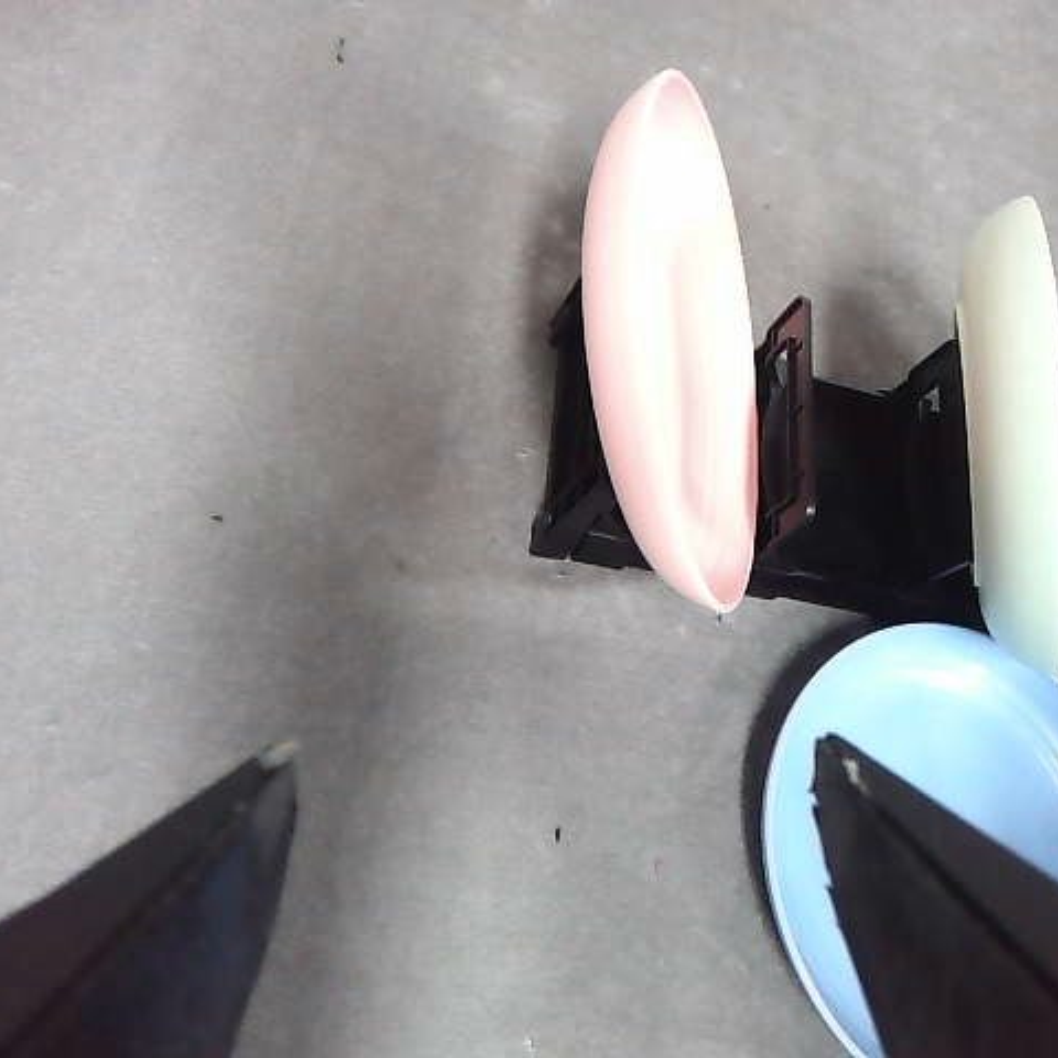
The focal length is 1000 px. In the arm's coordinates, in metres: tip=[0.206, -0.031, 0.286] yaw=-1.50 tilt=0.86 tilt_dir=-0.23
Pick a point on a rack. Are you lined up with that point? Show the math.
Rack: pixel (849, 488)
Going straight down, the gripper lands at: (314, 934)
Gap right in the image ≈ 0.233 m
Gap up in the image ≈ 0.202 m
Image right, in the arm's axes = (cos(yaw), sin(yaw)) = (cos(-1.50), sin(-1.50)) = (0.071, -0.997)
Image up, in the arm's axes = (-sin(yaw), cos(yaw)) = (0.997, 0.071)
Move = gap right × image right + gap up × image up = 0.233 × (0.071, -0.997) + 0.202 × (0.997, 0.071) = (0.218, -0.218) m
Target = tip + move = (0.206, -0.031) + (0.218, -0.218) = (0.424, -0.249) m
Length of the move = √(0.218² + (-0.218)²) = 0.308 m
Lined up (within 0.02 m)? 0.308 ≥ 0.02, so no
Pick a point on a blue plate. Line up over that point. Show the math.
Blue plate: pixel (981, 772)
Going straight down, the gripper lands at: (314, 934)
Gap right in the image ≈ 0.284 m
Gap up in the image ≈ 0.070 m
Image right, in the arm's axes = (cos(yaw), sin(yaw)) = (cos(-1.50), sin(-1.50)) = (0.071, -0.997)
Image up, in the arm's axes = (-sin(yaw), cos(yaw)) = (0.997, 0.071)
Move = gap right × image right + gap up × image up = 0.284 × (0.071, -0.997) + 0.070 × (0.997, 0.071) = (0.090, -0.278) m
Target = tip + move = (0.206, -0.031) + (0.090, -0.278) = (0.296, -0.309) m
Length of the move = √(0.090² + (-0.278)²) = 0.292 m
Already lined up (within 0.02 m)? 0.292 ≥ 0.02, so no
